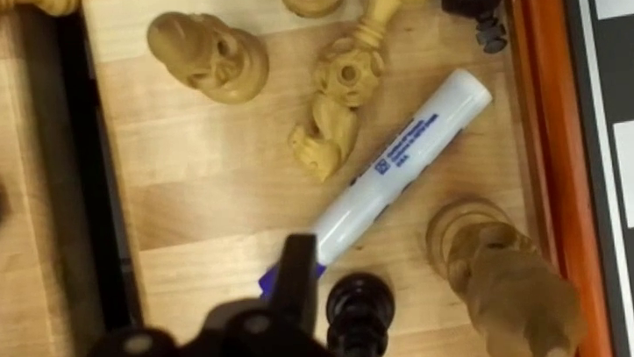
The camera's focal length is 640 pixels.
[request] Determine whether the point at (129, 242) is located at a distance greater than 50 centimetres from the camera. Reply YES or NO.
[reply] NO.
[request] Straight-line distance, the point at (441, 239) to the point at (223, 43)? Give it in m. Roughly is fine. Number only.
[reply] 0.11
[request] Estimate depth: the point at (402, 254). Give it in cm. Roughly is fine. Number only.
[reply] 26
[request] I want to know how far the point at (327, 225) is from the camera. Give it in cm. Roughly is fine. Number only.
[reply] 25
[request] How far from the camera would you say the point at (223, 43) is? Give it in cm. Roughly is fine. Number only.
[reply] 21
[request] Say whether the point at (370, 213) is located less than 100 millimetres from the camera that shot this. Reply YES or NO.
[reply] NO.
